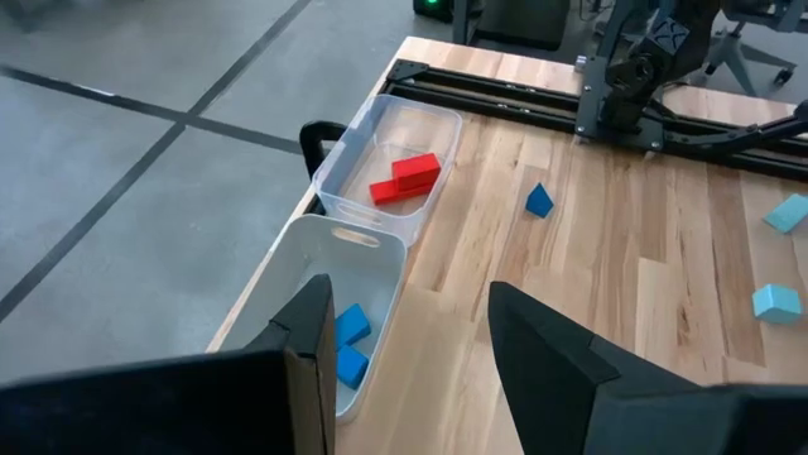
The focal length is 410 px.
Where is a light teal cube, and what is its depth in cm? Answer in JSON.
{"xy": [787, 215], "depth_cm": 53.3}
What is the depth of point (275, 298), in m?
0.454
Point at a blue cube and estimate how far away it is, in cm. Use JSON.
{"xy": [775, 298], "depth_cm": 44.9}
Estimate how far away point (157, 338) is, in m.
1.361
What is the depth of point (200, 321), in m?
1.395
